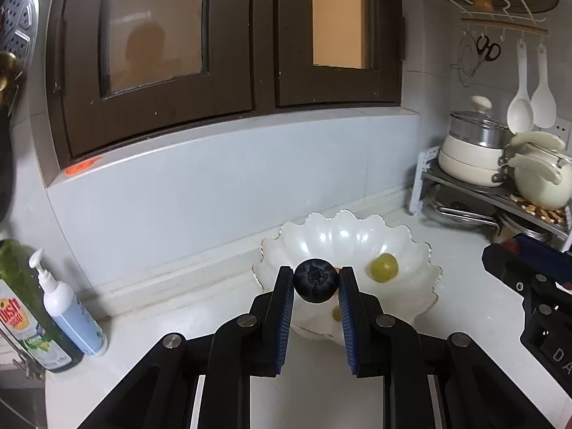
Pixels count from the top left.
Compute the norm of the vector from the dark blueberry at pixel x=315, y=286 to the green grape at pixel x=384, y=267.
=> 29.8 cm.
Quick one: depth of the dark blueberry?
=> 11.5 cm.
Does the dark blueberry measure less than 5 cm from side to side?
=> Yes.
Hey, how wide's the green grape?
=> 5.2 cm.
Give me the range from the camera to the green grape.
=> 38.6 cm.
